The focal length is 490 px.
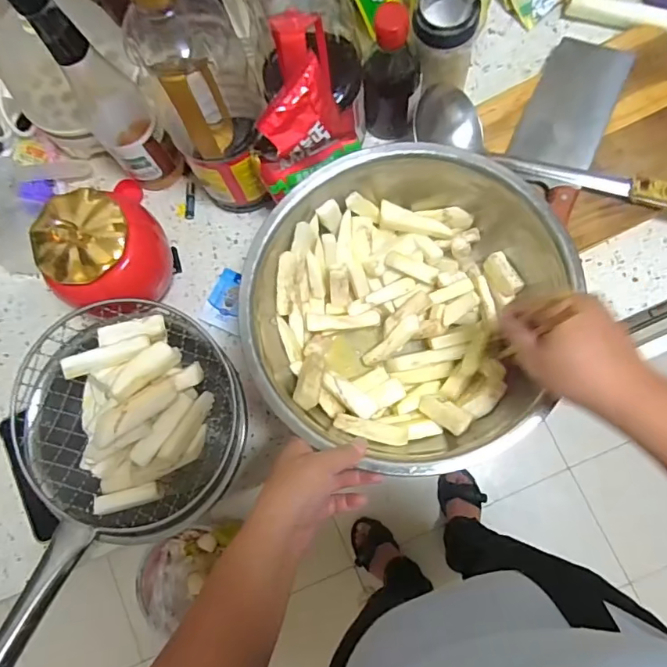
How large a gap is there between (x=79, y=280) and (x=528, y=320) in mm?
406

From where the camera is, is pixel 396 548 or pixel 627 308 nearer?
pixel 627 308

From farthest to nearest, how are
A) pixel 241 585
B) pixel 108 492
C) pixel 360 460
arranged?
1. pixel 108 492
2. pixel 360 460
3. pixel 241 585

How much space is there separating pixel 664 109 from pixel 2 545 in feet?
2.88

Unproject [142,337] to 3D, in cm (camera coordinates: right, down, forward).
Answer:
(-17.1, 0.6, 44.0)

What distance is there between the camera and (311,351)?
490 mm

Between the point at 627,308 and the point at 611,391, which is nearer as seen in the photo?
the point at 611,391

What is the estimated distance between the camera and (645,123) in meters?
0.55

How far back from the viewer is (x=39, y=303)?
23.59 inches

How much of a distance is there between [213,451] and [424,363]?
229mm

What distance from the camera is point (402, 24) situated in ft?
1.57

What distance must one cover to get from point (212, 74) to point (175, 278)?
0.23m

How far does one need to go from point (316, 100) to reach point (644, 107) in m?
0.37

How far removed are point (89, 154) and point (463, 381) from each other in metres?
0.52

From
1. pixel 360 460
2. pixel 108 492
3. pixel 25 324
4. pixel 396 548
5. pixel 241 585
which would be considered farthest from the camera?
pixel 396 548

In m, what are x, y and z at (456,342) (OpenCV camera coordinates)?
(0.123, 0.012, 0.487)

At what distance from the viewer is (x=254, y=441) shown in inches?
20.64

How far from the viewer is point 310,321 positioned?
0.51m

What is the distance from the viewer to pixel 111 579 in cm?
128.1

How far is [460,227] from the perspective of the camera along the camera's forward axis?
1.667 feet

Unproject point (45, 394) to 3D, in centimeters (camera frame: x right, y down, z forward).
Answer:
(-28.0, 6.2, 47.4)

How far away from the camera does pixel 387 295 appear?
51.0 centimetres
